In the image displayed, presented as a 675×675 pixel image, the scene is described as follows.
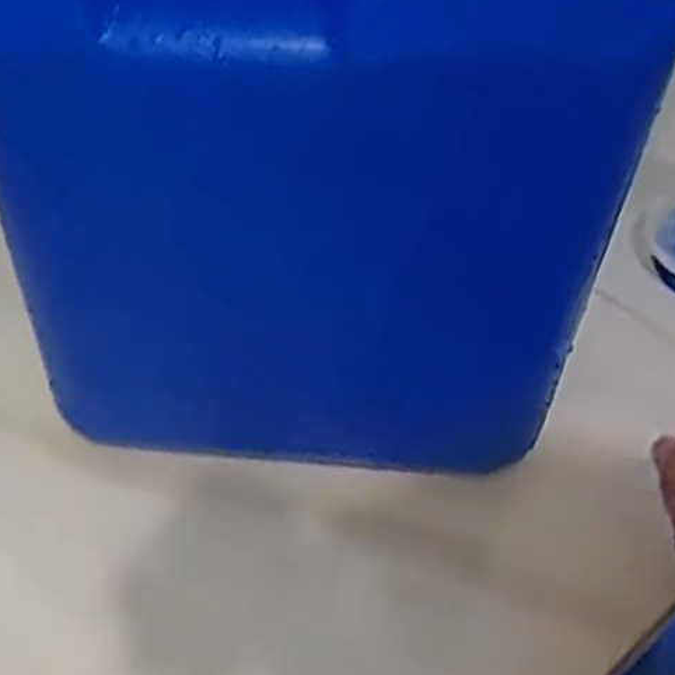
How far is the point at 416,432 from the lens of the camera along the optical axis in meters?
0.61

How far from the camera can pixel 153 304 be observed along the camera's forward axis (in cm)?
54.6

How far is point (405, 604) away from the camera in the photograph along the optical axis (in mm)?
608

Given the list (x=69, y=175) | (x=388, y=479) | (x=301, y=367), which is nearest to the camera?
(x=69, y=175)

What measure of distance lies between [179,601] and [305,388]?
154mm

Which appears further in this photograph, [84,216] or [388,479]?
[388,479]

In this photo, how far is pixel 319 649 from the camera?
1.949 ft

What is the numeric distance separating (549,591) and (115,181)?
0.36 m

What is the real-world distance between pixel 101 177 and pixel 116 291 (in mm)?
81

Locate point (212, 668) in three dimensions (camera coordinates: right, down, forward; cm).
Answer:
(-7.5, 19.7, 58.3)

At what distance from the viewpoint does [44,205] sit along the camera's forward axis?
0.50 metres

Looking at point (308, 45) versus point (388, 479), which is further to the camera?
point (388, 479)

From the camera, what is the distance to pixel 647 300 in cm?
82.0

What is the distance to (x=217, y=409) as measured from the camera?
60.0 centimetres

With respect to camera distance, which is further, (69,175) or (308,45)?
(69,175)

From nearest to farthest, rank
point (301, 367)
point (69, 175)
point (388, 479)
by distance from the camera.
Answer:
point (69, 175) < point (301, 367) < point (388, 479)

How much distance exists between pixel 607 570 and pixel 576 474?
70 millimetres

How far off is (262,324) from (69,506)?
186 mm

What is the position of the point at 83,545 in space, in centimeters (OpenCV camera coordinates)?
(-16.0, 13.1, 61.0)

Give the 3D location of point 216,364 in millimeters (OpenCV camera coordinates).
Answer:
(-71, 16, 575)

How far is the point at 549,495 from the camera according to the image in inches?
27.39

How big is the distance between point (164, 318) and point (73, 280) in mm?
55

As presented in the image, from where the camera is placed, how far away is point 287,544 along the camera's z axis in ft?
2.05
